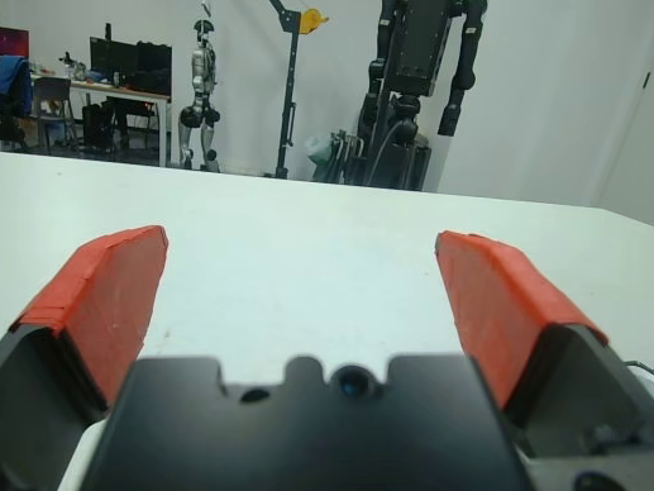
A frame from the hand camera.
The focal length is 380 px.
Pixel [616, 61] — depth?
About 9 ft.
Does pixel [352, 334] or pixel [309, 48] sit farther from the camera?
Pixel [309, 48] is the more distant one.
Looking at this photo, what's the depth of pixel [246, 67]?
It's about 10 ft away.
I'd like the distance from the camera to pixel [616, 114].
Somewhere near 9 ft.
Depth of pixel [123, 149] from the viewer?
11 ft, roughly.
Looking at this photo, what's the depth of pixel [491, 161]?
The camera is 9 ft from pixel [491, 161].
